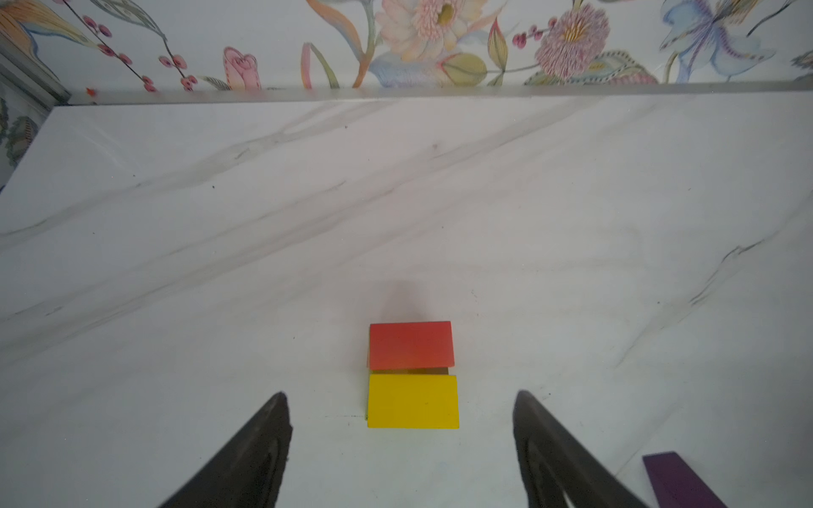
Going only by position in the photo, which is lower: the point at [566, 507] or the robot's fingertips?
The point at [566, 507] is lower in the photo.

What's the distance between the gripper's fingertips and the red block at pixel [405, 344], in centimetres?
About 11 cm from the red block at pixel [405, 344].

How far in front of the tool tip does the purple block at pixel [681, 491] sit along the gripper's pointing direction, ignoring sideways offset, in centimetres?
About 5 cm, forward only.

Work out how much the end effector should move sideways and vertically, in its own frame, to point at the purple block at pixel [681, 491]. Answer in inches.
The in-plane displacement from the gripper axis to the purple block at pixel [681, 491] amounts to 8 in to the right and 6 in down.

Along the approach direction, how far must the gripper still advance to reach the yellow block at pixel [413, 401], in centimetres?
About 7 cm along the axis.

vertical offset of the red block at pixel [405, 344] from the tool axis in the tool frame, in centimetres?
The TCP, moving up or down in the gripper's frame to center on the red block at pixel [405, 344], needs to go 6 cm down.

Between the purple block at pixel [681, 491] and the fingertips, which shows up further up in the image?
The fingertips are further up in the image.

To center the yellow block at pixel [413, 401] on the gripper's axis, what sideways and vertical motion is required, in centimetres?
The alignment correction needed for the yellow block at pixel [413, 401] in the gripper frame is 1 cm to the right and 8 cm down.

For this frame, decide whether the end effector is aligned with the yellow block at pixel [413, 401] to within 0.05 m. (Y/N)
N.

